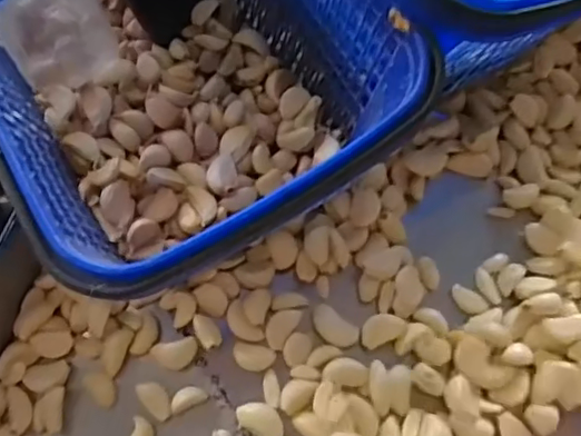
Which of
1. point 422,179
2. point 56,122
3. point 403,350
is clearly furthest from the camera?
point 422,179

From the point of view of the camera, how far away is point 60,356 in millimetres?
450

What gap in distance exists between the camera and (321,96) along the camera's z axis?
0.48m

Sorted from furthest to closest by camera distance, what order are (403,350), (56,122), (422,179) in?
(422,179) > (403,350) > (56,122)

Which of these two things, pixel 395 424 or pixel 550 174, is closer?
pixel 395 424

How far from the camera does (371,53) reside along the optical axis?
38.6cm

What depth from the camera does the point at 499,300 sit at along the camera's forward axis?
0.49m

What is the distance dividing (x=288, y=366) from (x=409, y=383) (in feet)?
0.26

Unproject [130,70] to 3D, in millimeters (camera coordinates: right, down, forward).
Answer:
(-120, -111, 453)

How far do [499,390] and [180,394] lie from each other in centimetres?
21.8

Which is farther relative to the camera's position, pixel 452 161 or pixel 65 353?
pixel 452 161

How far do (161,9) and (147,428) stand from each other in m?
0.30

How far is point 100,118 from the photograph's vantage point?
0.43 m

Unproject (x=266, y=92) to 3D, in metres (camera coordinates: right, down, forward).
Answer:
(-0.019, -0.098, 0.484)

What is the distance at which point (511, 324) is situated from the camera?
0.48 m

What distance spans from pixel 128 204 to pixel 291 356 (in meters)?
0.16

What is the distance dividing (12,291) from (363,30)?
0.30 metres

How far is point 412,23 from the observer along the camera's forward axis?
0.34 metres

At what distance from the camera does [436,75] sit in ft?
1.10

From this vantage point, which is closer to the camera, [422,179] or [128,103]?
[128,103]

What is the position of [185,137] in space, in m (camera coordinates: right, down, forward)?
(-0.078, -0.059, 0.451)

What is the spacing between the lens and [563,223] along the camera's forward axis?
50.6cm

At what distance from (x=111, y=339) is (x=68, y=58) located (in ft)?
0.70
